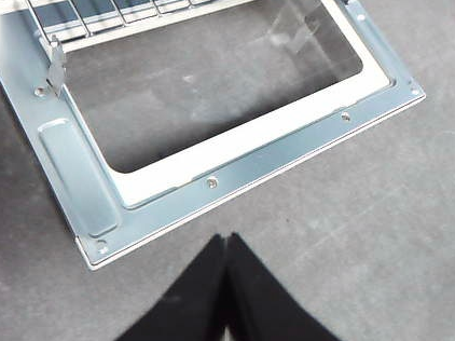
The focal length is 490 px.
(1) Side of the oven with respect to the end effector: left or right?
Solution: left
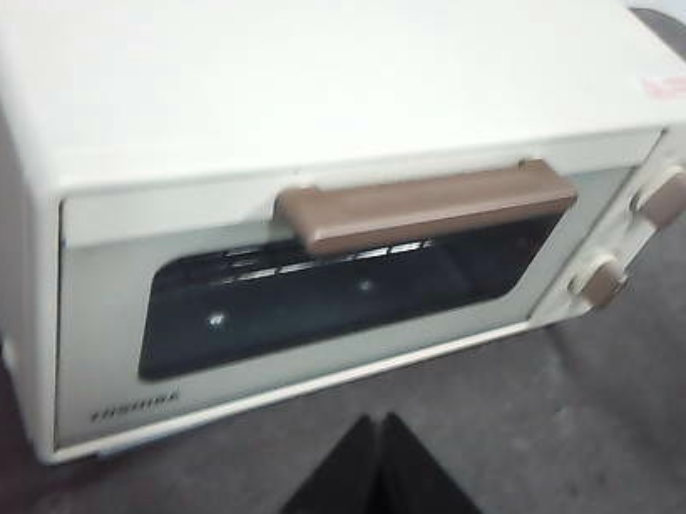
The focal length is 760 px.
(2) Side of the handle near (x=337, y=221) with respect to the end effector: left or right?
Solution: left
